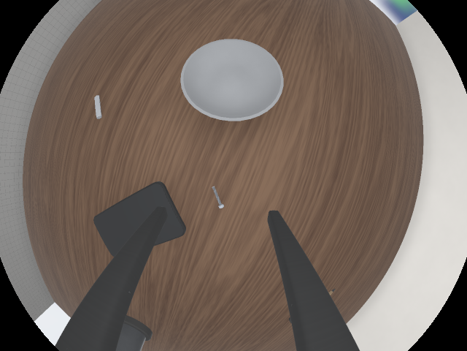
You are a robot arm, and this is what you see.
| Up/down to aim the fingers at the phone (camera frame) | down |
| the driver bit L/R of the jaws | left |
| the bowl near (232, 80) lateral side vs the fingertips | right |
| fingertip-to-bolt distance (cm) | 5.8 |
| in-hand camera vertical offset from the tool axis to the driver bit (cm) | up: 9.8 |
| the driver bit distance along gripper axis (cm) | 8.7 |
| the phone left-right relation to gripper | left |
